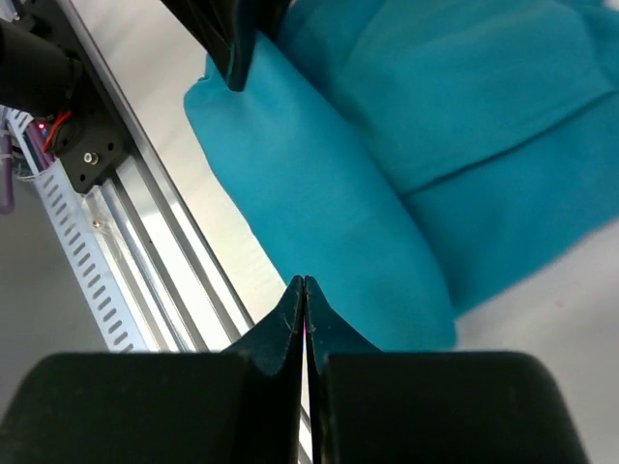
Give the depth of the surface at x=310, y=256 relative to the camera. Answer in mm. Around 204 mm
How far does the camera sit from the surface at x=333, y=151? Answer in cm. Around 19.8 cm
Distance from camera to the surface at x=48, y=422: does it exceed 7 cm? No
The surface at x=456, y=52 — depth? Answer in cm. Around 20.3 cm
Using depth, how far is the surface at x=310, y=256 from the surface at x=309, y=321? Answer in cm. Around 10.5 cm
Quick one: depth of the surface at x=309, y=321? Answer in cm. Around 9.9 cm
